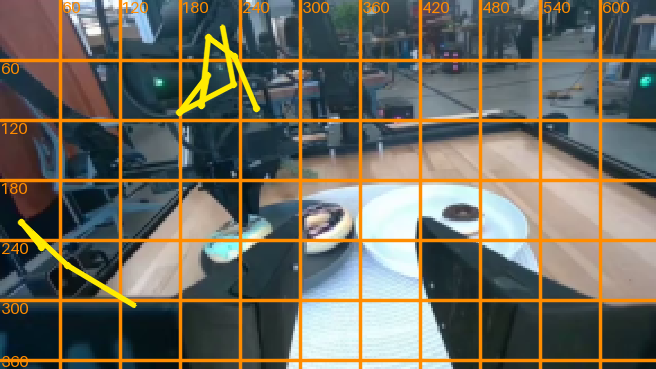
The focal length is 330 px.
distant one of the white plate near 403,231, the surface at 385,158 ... the surface at 385,158
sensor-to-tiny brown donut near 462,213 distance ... 15.8 inches
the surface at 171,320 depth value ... 1.3 inches
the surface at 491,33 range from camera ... 170.8 inches
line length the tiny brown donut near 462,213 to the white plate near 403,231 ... 3.0 inches
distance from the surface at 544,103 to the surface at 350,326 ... 140.6 inches
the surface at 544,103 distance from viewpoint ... 122.3 inches
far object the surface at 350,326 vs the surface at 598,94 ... the surface at 598,94
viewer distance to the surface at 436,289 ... 3.6 inches
